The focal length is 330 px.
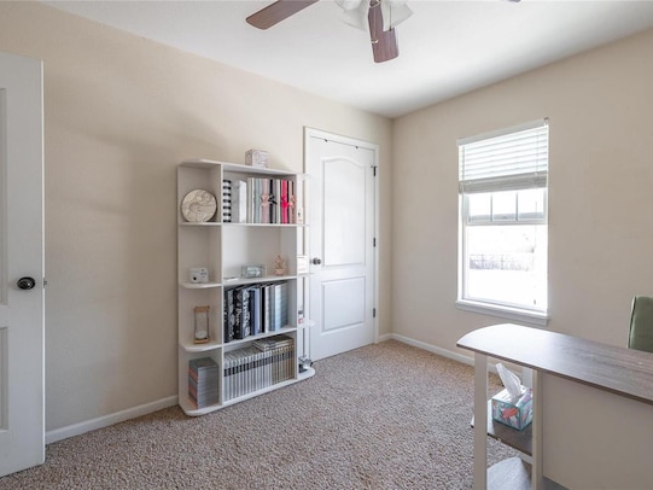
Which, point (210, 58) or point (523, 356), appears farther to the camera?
point (210, 58)

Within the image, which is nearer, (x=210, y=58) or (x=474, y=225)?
(x=210, y=58)

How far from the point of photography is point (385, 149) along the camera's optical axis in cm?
368

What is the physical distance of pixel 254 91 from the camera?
9.01ft

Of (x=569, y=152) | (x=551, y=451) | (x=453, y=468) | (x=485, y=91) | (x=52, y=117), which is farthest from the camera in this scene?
(x=485, y=91)

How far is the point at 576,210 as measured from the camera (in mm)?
2331

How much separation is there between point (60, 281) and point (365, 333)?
2.62m

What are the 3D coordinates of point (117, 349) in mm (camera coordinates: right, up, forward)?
(-1360, -683, 2217)

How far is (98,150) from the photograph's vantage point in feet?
6.98

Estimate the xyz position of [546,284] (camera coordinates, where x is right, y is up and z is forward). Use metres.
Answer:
(1.73, -0.31, 2.52)

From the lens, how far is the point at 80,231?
6.84 feet

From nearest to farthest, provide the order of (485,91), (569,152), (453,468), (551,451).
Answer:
(551,451) < (453,468) < (569,152) < (485,91)

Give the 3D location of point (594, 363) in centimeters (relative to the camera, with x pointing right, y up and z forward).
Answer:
(97, -43, 115)

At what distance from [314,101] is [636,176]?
254 cm

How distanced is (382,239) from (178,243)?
2116 millimetres

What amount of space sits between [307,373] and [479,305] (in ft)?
5.36

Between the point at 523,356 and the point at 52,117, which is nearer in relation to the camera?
the point at 523,356

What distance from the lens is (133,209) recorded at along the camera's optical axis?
225cm

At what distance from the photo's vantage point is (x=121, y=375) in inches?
87.8

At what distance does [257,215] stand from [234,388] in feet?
4.16

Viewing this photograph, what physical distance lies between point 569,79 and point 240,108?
8.21ft

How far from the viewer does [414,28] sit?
2051mm

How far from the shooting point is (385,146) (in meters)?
3.68
